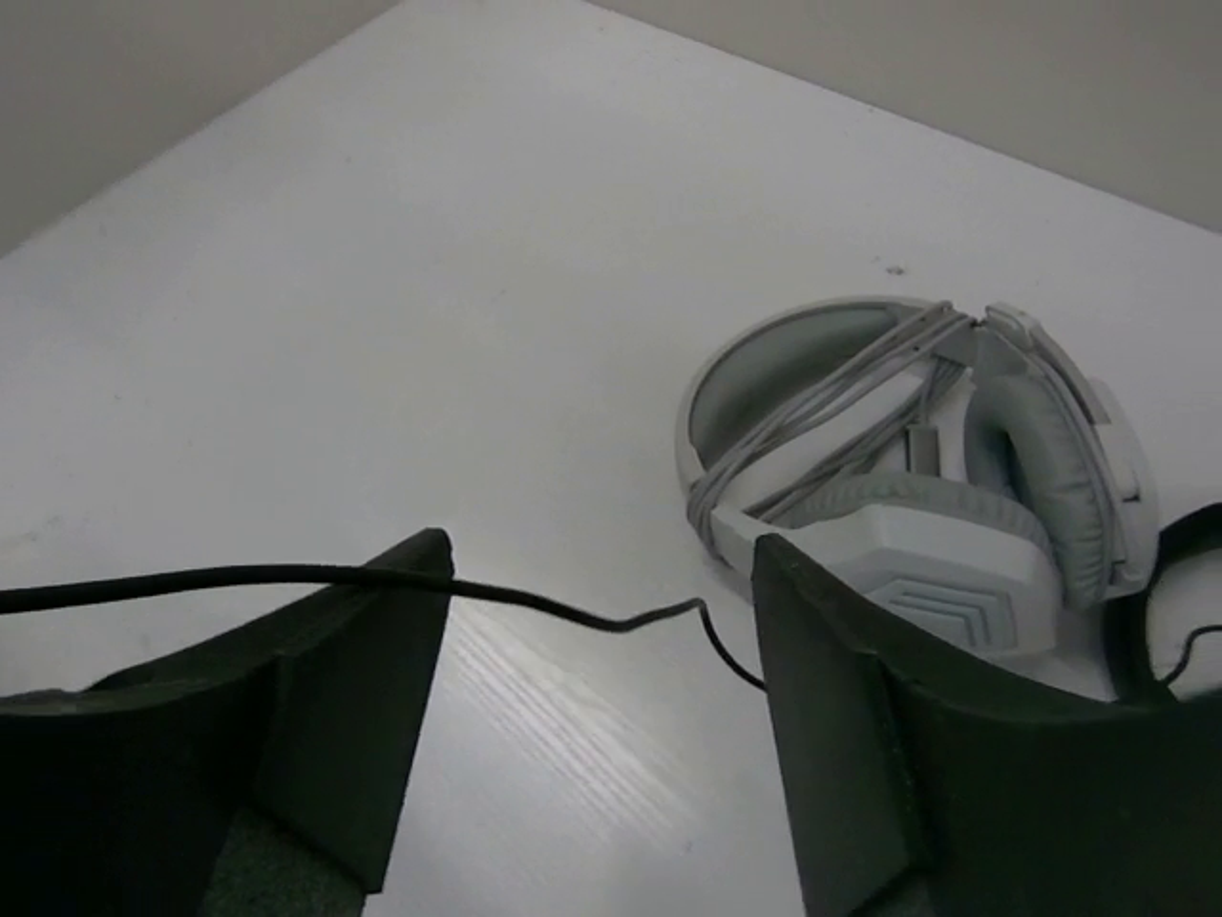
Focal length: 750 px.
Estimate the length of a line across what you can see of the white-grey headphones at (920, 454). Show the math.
Physical size ≈ 21.8 cm
Opposite edges: (693, 381), (1158, 532)
Size in the image = √((1158 - 693)² + (532 - 381)²) = 489 px
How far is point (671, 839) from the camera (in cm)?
33.0
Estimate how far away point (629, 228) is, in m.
0.54
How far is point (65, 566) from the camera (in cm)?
43.3
